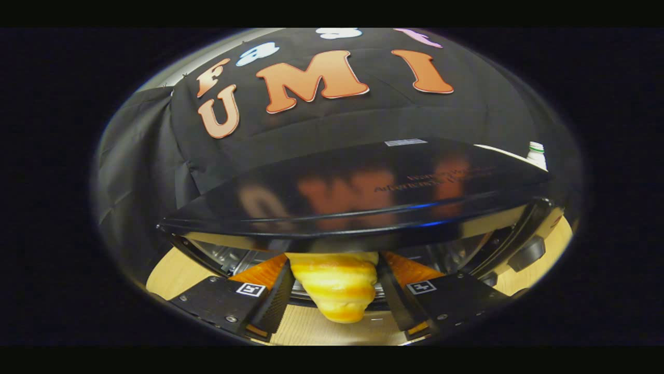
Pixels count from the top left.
As the crow flies, the small square tag at [250, 290] to the croissant at [336, 291] is 5.6cm.
As the crow flies, the spot at [401, 303] to the spot at [254, 105] is 75.0cm.
As the crow flies, the spot at [234, 254] to the spot at [419, 277] is 22.9cm.
